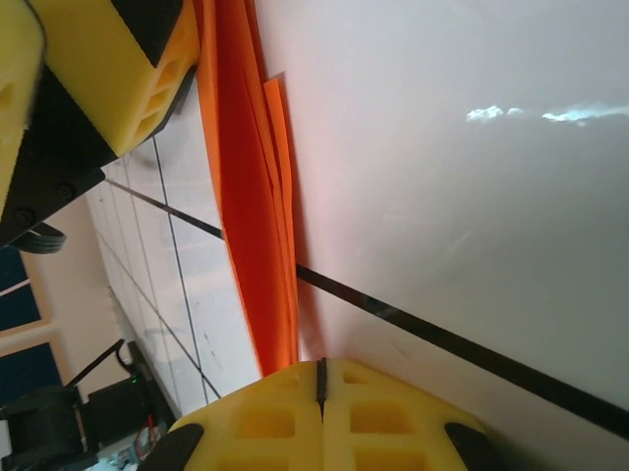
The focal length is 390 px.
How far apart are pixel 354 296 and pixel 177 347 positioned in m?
0.232

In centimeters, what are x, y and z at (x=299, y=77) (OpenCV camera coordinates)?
(-0.3, -3.5, 8.2)

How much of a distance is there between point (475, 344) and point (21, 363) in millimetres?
809

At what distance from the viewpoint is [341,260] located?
0.281 ft

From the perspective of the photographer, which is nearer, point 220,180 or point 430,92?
point 430,92

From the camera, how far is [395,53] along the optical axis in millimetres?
60

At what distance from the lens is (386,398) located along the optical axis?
70mm

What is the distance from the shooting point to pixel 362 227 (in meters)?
0.077

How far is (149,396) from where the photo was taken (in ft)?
1.451

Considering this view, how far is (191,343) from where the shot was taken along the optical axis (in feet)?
0.774

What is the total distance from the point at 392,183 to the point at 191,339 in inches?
7.82

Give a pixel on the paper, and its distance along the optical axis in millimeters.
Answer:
(251, 197), 101 millimeters

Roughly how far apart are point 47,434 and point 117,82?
0.419m

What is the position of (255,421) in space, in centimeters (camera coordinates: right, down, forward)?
(-1.1, 3.3, 7.1)

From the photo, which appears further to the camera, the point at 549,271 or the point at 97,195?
the point at 97,195

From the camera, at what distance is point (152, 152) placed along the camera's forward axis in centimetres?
20.0

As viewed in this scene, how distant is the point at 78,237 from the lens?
648mm

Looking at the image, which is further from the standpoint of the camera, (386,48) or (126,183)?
(126,183)
